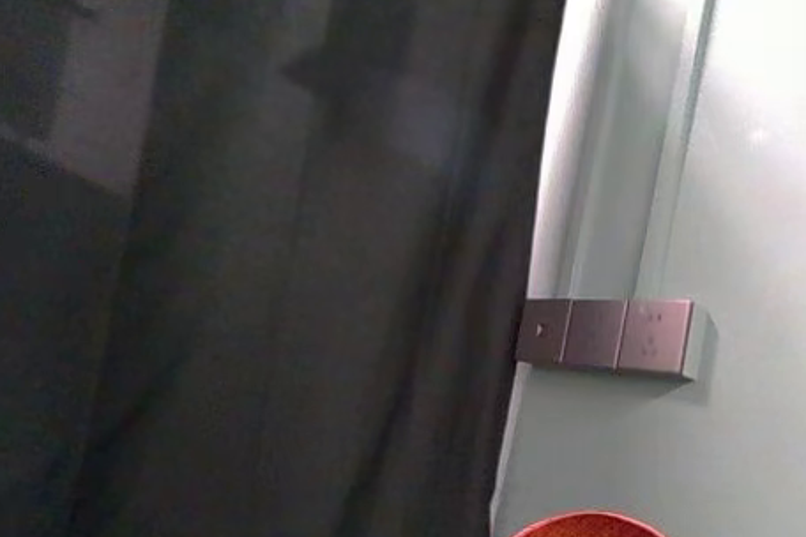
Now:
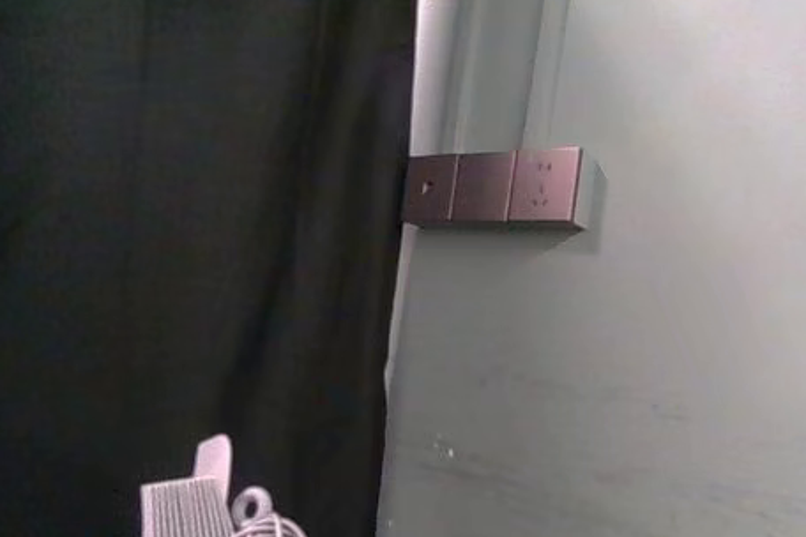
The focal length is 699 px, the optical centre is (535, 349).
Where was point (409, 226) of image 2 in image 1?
[522, 364]
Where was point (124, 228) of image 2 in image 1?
[266, 366]
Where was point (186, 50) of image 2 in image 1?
[333, 209]
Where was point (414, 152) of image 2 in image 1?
[531, 295]
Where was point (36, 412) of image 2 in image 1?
[174, 532]
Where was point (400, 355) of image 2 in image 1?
[507, 490]
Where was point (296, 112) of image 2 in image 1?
[424, 260]
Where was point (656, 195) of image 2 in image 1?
[768, 351]
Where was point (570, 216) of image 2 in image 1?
[679, 367]
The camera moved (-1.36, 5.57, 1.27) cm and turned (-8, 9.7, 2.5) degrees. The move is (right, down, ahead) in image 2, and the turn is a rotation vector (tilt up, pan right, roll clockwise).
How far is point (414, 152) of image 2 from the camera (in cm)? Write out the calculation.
In image 1: (531, 295)
Lens distortion: small
With the camera's turn undone = (531, 295) rotated by (8, -9.7, -2.5) degrees = (405, 196)
Shift in y = 196 - 152 = 44 px
Pixels from centre = 196 - 349 = -153 px
Depth = (focal length × move down - pixels from centre × move ahead) / shift = (699 × 5.57 - (-153) × 1.27) / 44 = (3893.43 - (-194.31)) / 44 = 4087.74 / 44 = 92.9 cm
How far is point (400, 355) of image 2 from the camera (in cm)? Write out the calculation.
In image 1: (507, 490)
Lens distortion: small
With the camera's turn undone = (507, 490) rotated by (8, -9.7, -2.5) degrees = (392, 396)
Shift in y = 396 - 355 = 41 px
Pixels from centre = 396 - 349 = 47 px
Depth = (focal length × move down - pixels from centre × move ahead) / shift = (699 × 5.57 - 47 × 1.27) / 41 = (3893.43 - 59.69) / 41 = 3833.74 / 41 = 93.5 cm
